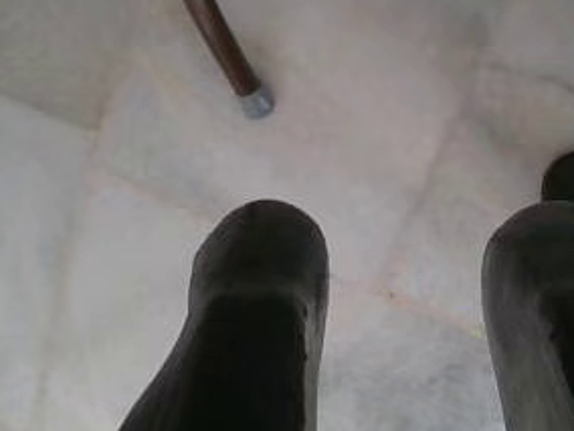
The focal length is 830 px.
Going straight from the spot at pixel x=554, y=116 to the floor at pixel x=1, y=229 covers 0.458 m.
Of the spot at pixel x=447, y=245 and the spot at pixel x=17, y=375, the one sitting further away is the spot at pixel x=17, y=375.
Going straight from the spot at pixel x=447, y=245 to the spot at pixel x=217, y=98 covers 0.212 m.
